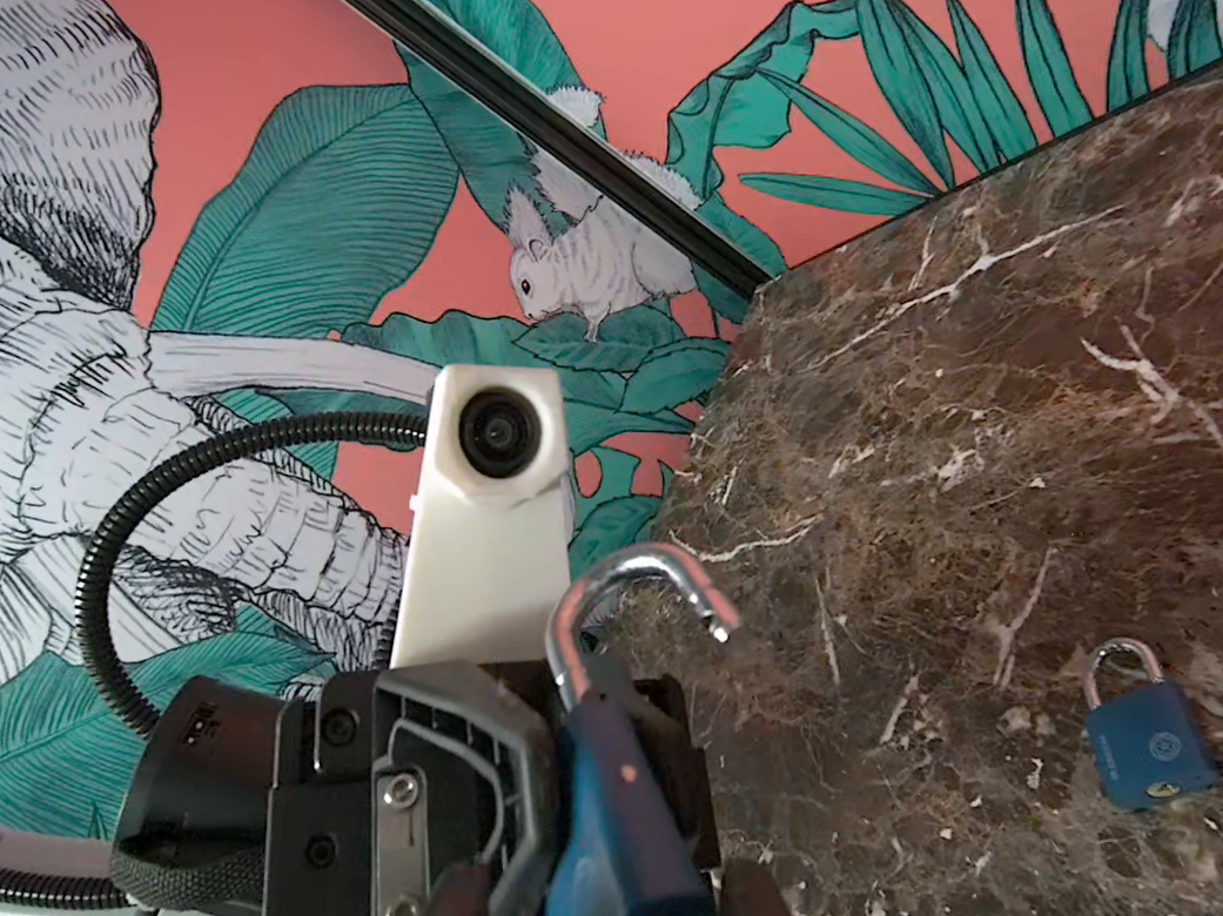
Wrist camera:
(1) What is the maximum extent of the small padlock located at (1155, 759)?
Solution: about 6.7 cm
